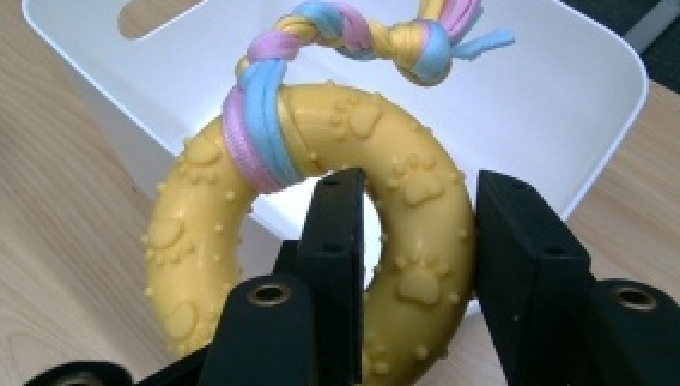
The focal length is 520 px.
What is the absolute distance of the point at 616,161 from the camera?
0.376 meters

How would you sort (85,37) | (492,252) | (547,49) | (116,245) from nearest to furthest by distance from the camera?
(492,252) → (547,49) → (85,37) → (116,245)

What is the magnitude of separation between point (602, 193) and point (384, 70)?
7.06 inches

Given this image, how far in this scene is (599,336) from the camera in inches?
2.51

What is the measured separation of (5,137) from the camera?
393mm

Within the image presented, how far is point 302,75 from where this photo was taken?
413 mm

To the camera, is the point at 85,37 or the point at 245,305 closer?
the point at 245,305

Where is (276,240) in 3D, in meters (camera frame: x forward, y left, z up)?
(0.185, 0.022, -0.017)

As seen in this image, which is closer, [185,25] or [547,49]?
[547,49]

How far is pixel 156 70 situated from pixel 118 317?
0.508ft

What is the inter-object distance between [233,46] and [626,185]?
30.1 centimetres

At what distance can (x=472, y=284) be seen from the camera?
0.309 ft

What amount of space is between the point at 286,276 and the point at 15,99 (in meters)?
0.422

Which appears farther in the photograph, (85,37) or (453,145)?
(453,145)

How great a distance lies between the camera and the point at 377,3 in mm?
333

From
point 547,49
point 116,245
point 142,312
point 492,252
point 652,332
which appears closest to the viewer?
point 652,332

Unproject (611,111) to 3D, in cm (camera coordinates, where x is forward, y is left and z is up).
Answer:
(24.5, -13.3, 4.0)

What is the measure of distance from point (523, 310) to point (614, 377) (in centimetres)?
1.6

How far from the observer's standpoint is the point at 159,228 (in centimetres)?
9.8

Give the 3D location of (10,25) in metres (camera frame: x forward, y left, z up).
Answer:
(0.456, 0.275, 0.141)

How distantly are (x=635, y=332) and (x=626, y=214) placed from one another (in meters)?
0.335

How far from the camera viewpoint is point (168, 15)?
0.461 metres

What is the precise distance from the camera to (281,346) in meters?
0.061
